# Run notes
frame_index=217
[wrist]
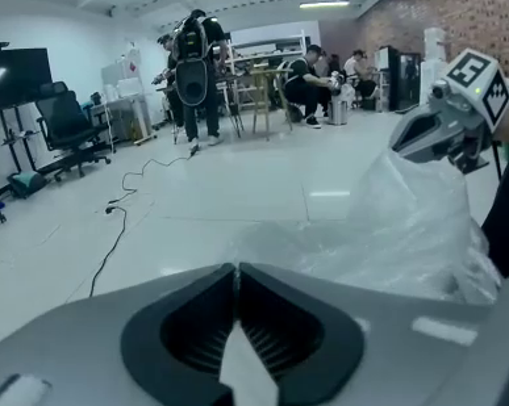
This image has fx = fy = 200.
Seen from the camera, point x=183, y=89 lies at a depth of 1.68 m.
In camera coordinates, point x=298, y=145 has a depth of 1.76 m.
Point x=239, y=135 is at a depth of 2.31 m.
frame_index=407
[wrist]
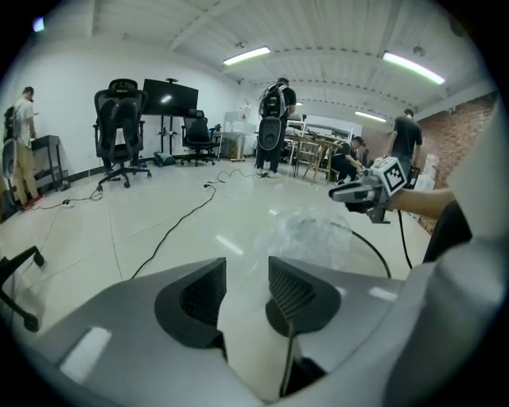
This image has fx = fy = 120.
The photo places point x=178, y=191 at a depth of 0.99 m.
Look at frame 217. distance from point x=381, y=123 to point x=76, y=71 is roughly 4.74 m
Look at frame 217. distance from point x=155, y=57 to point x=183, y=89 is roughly 3.50 m
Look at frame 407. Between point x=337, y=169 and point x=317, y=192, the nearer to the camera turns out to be point x=317, y=192.
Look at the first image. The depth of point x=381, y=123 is 2.35 m.
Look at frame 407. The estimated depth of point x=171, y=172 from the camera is 1.52 m.
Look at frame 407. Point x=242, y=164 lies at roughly 2.76 m from the camera.
